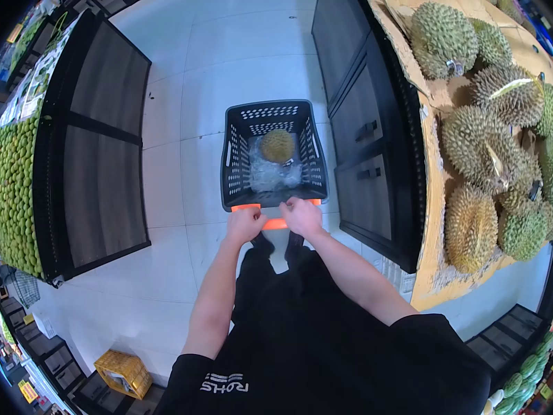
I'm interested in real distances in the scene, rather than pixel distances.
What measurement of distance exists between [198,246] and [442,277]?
1.339m

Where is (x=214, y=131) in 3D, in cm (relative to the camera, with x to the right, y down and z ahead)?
(-41.3, -49.9, 130.1)

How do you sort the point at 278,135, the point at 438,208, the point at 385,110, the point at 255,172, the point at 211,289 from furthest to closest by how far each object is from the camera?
1. the point at 255,172
2. the point at 278,135
3. the point at 385,110
4. the point at 438,208
5. the point at 211,289

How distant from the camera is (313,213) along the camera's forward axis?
0.490m

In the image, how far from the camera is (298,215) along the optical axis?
1.599ft

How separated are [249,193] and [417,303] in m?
0.956

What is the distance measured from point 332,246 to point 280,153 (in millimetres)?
778

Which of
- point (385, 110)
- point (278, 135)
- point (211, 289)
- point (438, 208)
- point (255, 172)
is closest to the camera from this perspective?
point (211, 289)

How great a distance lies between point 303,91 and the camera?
4.036 ft

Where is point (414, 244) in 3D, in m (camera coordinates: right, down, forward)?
(0.392, 0.103, 0.505)

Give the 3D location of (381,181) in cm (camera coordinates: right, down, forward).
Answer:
(36.1, -9.2, 66.6)

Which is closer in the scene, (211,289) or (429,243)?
(211,289)

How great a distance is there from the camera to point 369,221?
0.824 m

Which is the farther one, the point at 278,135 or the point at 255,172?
the point at 255,172

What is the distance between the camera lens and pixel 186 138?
4.261 feet

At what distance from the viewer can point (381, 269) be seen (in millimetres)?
1294

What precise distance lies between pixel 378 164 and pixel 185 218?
1.190 m

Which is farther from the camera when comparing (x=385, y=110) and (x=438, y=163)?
(x=385, y=110)

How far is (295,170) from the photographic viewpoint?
46.28 inches

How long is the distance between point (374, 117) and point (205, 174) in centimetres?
106.6

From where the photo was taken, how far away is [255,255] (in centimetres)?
117.3

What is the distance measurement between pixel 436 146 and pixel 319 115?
0.990 m

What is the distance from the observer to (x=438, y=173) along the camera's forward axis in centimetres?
38.0
